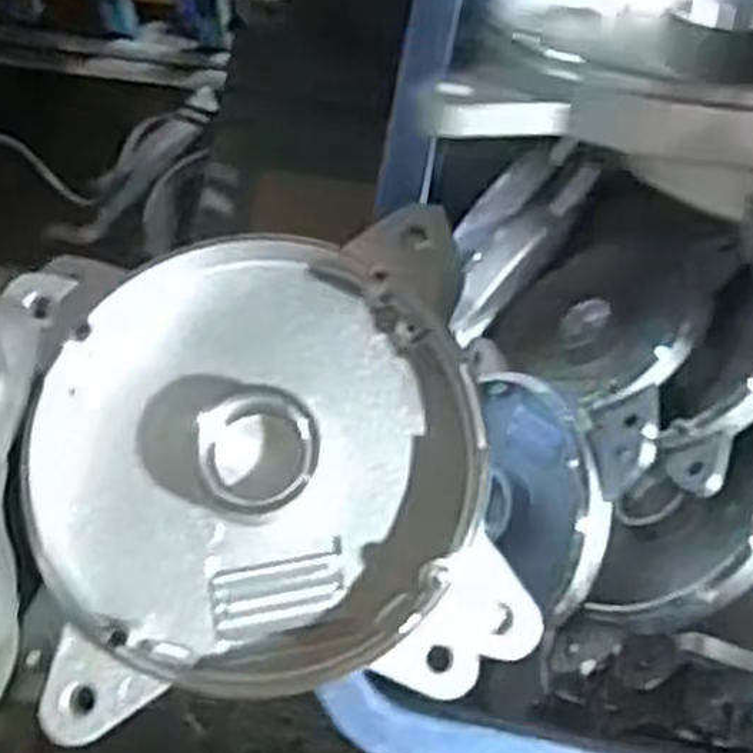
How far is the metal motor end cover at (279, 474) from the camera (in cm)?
33.8
